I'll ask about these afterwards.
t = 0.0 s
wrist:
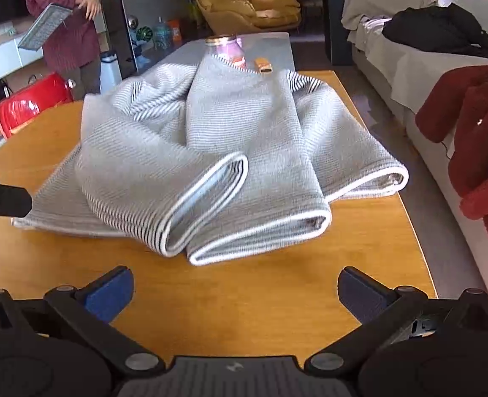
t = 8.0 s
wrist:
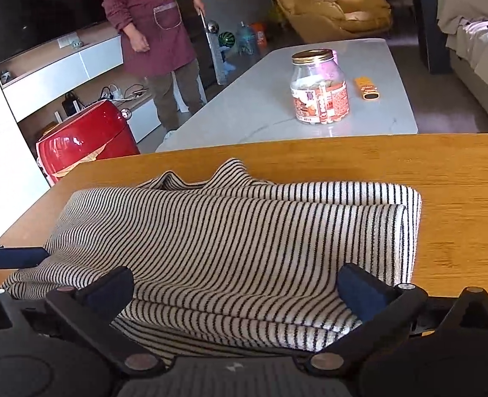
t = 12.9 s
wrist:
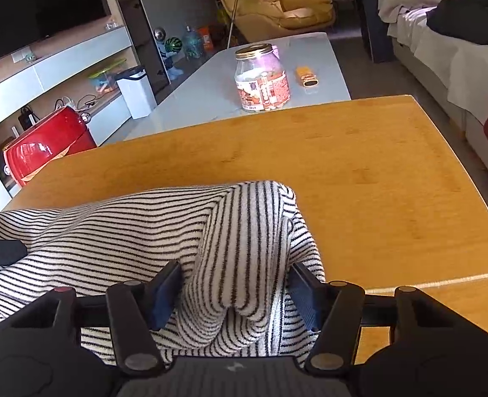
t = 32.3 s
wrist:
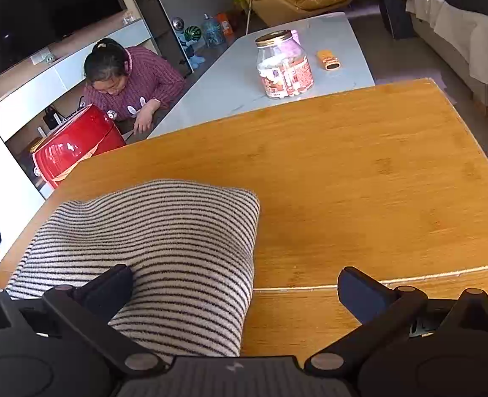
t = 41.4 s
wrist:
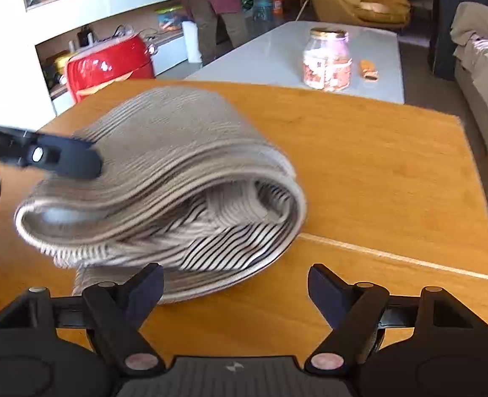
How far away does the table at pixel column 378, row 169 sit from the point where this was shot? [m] 0.272 m.
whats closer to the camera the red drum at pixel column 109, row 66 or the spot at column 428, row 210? The spot at column 428, row 210.
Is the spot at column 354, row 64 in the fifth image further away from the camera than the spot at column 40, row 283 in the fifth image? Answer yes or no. Yes.
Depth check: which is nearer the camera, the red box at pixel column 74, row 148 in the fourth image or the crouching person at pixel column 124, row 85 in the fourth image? The red box.
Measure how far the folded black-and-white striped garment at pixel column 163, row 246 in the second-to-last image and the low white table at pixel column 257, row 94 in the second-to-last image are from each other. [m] 0.716 m.
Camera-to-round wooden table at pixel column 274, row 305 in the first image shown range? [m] 0.165 m.
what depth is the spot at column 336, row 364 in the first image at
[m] 0.056 m.
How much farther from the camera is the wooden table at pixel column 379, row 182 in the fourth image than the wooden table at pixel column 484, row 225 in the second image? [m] 0.058 m.
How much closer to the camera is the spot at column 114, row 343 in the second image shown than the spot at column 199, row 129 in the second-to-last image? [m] 0.364 m.
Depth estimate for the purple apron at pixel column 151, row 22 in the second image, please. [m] 1.421 m.
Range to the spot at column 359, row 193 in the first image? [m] 0.225 m.
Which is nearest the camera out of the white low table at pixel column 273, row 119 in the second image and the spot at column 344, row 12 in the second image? The white low table at pixel column 273, row 119 in the second image.
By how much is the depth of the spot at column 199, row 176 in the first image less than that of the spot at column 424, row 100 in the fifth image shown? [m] 1.407 m.
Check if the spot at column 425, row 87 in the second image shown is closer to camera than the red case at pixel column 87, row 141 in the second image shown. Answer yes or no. No.
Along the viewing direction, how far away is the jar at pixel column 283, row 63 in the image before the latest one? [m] 0.653 m.
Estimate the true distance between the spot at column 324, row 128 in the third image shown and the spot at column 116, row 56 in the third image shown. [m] 2.696 m.
